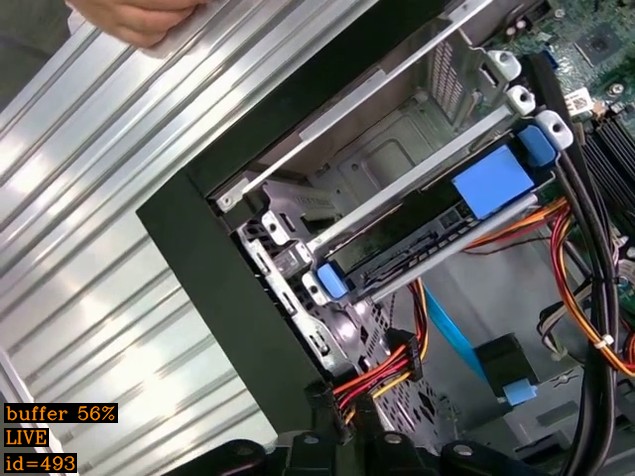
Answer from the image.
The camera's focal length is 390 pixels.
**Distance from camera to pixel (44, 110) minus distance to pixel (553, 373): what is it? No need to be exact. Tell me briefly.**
15 centimetres farther.

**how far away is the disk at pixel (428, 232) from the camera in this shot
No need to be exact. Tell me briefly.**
Estimated at 18 centimetres.

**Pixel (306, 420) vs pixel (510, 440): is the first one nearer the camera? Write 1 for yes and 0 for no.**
1

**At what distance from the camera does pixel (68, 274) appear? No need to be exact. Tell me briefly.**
Depth: 42 centimetres.

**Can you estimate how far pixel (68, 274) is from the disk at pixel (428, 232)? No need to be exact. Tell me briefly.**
About 40 centimetres, straight-line.

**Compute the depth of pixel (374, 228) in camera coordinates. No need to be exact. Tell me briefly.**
18 centimetres.

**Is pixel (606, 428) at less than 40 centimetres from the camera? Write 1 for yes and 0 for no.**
1

